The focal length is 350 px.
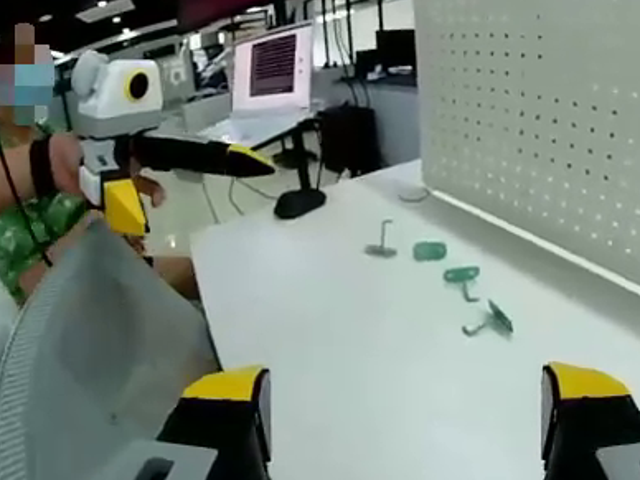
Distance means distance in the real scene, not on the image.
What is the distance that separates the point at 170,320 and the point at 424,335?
0.278 metres

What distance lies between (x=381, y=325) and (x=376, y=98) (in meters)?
2.451

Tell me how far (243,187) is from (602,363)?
10.266ft

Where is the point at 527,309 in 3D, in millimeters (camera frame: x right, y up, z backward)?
(220, -81, -327)

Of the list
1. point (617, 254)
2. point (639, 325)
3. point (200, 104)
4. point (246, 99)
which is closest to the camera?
point (639, 325)

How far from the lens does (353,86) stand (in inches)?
107.93

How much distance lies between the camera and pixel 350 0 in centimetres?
460.8

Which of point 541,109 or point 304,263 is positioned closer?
point 541,109

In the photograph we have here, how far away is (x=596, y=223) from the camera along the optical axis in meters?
0.320

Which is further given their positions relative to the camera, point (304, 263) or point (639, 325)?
point (304, 263)

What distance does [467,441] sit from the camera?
225mm

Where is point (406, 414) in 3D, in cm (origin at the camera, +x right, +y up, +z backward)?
(6.4, -14.9, -26.2)

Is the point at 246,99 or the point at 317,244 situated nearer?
the point at 317,244

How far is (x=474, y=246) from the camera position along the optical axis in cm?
44.9

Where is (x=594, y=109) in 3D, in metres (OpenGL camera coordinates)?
(0.291, 0.141, -0.271)

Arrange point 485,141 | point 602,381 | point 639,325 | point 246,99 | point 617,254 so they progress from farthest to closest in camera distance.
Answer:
point 246,99, point 485,141, point 617,254, point 639,325, point 602,381

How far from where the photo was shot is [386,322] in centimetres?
36.4

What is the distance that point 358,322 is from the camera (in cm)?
37.3

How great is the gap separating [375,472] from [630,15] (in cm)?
47.7

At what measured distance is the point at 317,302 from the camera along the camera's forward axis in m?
0.413

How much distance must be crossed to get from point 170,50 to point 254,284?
21.105ft

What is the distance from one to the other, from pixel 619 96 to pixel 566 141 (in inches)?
3.66

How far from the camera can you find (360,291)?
41.8 cm
